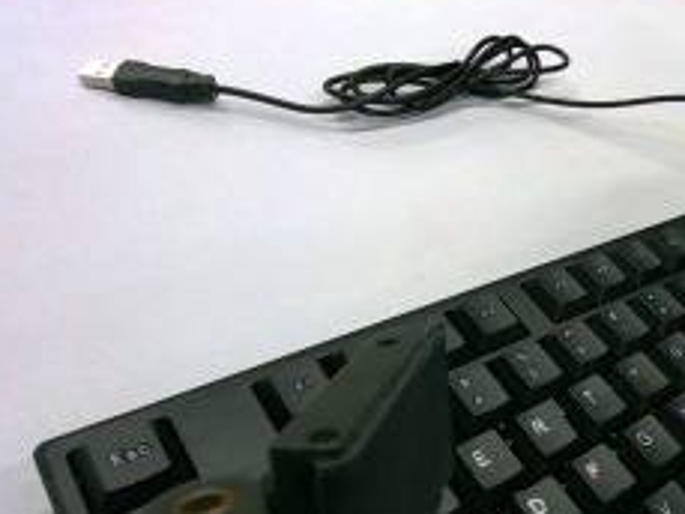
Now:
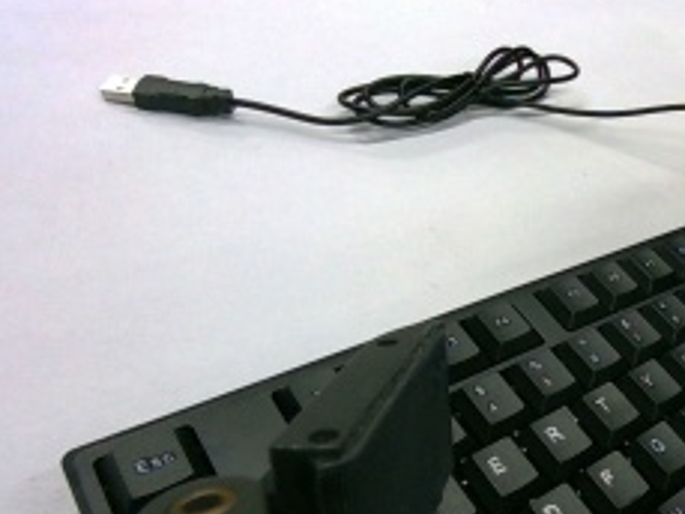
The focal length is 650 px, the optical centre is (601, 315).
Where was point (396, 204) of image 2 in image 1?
[382, 194]
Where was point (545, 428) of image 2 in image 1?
[531, 421]
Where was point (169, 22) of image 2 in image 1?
[150, 7]
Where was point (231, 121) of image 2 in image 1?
[214, 108]
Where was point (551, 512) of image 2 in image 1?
[536, 506]
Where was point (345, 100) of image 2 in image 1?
[331, 88]
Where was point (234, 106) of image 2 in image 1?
[217, 93]
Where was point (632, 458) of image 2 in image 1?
[618, 451]
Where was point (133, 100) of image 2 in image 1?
[112, 85]
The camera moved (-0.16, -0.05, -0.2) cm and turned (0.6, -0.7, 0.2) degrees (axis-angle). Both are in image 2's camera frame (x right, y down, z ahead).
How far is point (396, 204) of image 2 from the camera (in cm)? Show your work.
Same point in image 1: (382, 194)
Lens distortion: small
Without the rotation = (382, 194) rotated by (-0.6, 0.7, -0.2) degrees = (391, 202)
Shift in x = 391 − 396 = -5 px, too small to triangulate
Depth ≈ 25.6 cm
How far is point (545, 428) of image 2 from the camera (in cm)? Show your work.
Same point in image 1: (531, 421)
Lens distortion: small
Without the rotation = (531, 421) rotated by (-0.6, 0.7, -0.2) degrees = (539, 428)
Shift in x = 539 − 545 = -6 px, too small to triangulate
Depth ≈ 18.3 cm
